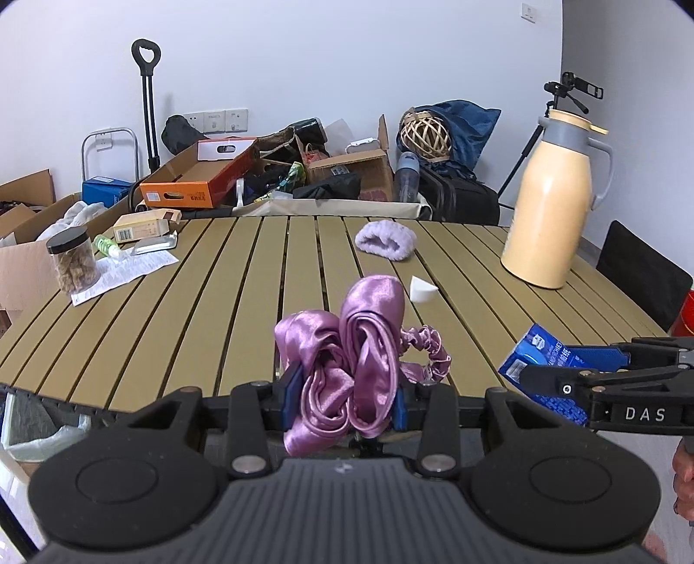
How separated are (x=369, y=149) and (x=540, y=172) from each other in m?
0.67

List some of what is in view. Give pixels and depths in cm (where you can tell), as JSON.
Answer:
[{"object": "lilac fuzzy headband", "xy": [385, 239], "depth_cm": 53.4}, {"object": "slatted table", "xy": [217, 304], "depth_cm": 41.5}, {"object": "small box", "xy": [145, 224], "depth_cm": 56.8}, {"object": "white sponge wedge", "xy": [423, 290], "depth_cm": 44.7}, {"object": "lined bin", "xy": [39, 434]}, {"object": "paper sheet", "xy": [130, 269], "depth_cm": 47.5}]

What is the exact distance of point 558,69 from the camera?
1.01 metres

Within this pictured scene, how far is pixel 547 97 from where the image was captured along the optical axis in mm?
1078

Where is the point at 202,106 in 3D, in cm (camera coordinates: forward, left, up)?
(99.8, 54.1, 69.3)

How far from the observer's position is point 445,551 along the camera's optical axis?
3.6 centimetres

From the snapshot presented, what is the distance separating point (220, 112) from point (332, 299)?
39.53 inches

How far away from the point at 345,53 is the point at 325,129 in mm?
336

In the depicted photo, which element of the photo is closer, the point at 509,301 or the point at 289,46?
the point at 509,301

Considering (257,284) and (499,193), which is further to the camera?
(499,193)

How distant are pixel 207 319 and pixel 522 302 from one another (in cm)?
46.7

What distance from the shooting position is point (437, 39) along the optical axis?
947 mm

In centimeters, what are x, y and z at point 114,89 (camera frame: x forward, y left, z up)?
(85.6, 92.5, 80.5)

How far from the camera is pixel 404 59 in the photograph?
0.99 m

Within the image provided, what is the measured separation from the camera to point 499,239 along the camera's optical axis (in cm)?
69.5

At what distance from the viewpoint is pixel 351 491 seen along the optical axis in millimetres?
52

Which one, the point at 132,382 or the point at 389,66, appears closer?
the point at 132,382

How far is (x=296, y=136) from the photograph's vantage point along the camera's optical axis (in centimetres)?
88.5
